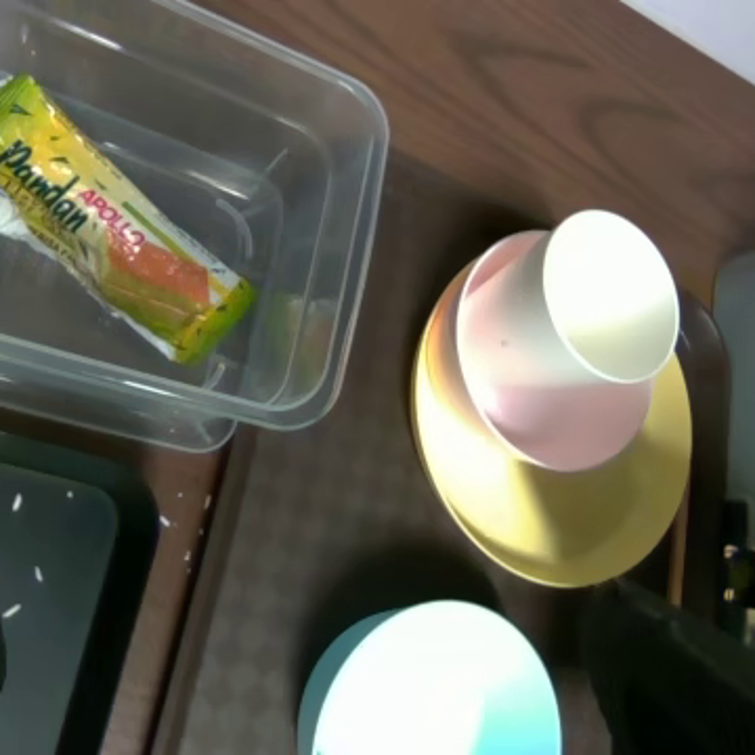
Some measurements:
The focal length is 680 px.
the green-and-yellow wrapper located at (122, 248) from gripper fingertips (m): 0.224
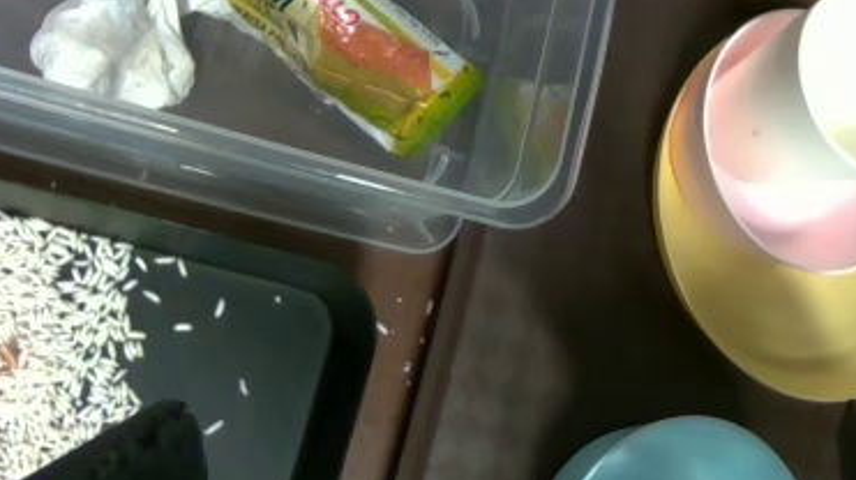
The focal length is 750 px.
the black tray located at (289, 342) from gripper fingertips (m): 0.214
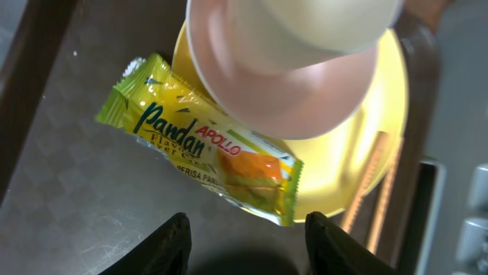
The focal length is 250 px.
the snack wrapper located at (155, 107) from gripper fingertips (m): 0.077
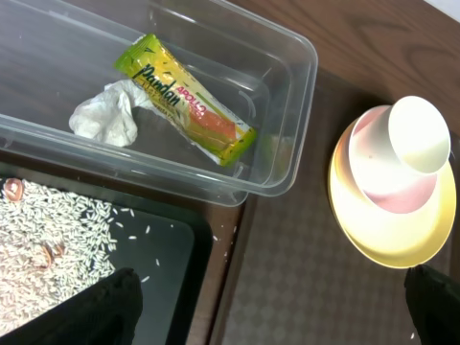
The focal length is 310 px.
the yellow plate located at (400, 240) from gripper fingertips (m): 0.322
